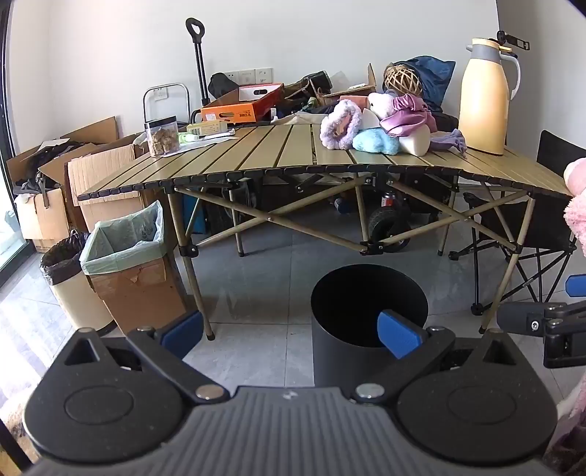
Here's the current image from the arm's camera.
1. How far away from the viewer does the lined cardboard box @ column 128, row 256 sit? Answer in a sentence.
In camera coordinates, the lined cardboard box @ column 128, row 256 has a depth of 52.8 centimeters.
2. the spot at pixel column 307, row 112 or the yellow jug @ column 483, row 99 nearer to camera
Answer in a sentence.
Depth-wise, of the spot at pixel column 307, row 112 and the yellow jug @ column 483, row 99, the nearer is the yellow jug @ column 483, row 99.
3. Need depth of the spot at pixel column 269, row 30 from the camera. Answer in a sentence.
The estimated depth of the spot at pixel column 269, row 30 from the camera is 109.1 centimeters.
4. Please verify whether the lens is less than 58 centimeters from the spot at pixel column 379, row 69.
no
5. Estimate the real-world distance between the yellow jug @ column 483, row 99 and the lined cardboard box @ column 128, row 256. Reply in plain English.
Straight-line distance, the yellow jug @ column 483, row 99 to the lined cardboard box @ column 128, row 256: 92.2 centimeters.
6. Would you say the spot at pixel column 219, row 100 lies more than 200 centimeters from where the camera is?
no
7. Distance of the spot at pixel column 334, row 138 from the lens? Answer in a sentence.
The z-distance from the camera to the spot at pixel column 334, row 138 is 46.1 centimeters.
